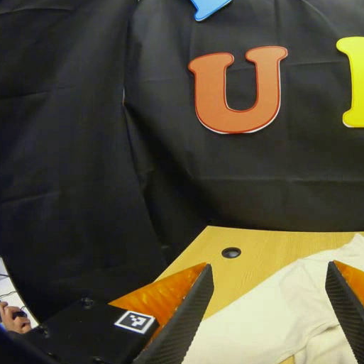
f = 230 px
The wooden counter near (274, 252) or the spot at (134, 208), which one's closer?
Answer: Checking the spot at (134, 208) against the wooden counter near (274, 252), the one with less depth is the wooden counter near (274, 252).
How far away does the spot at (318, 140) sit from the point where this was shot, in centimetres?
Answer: The depth of the spot at (318, 140) is 47.9 cm.
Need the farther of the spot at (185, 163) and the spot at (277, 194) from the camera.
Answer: Between the spot at (185, 163) and the spot at (277, 194), the object deeper in the scene is the spot at (185, 163).
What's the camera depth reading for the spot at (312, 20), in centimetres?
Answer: The range from the camera to the spot at (312, 20) is 40.7 cm.
